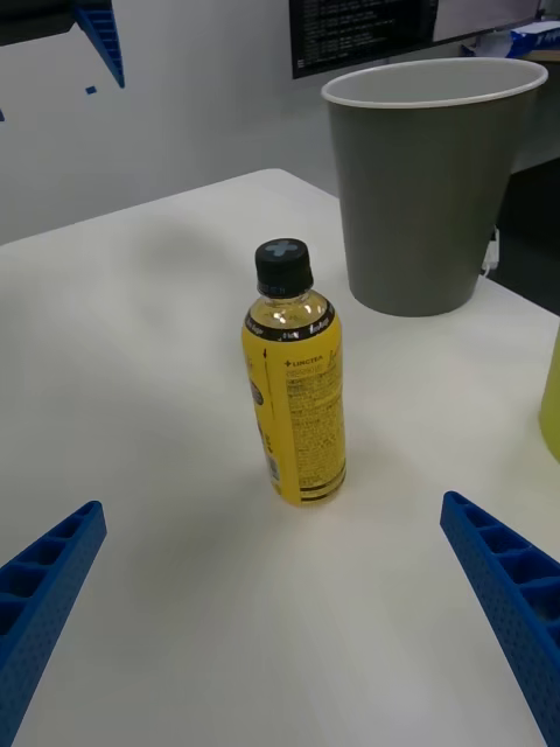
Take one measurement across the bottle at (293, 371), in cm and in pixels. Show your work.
True size ≈ 5.8 cm
Edge pixels: (249, 373), (341, 370)
Size in the image = √((341 - 249)² + (373 - 370)²) = 92 px
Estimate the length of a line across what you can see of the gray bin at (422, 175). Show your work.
True size ≈ 27.3 cm
Edge pixels: (431, 61), (465, 300)
Size in the image = √((465 - 431)² + (300 - 61)²) = 241 px
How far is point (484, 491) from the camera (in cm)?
35.7
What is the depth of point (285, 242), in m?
0.25
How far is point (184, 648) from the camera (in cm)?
29.1
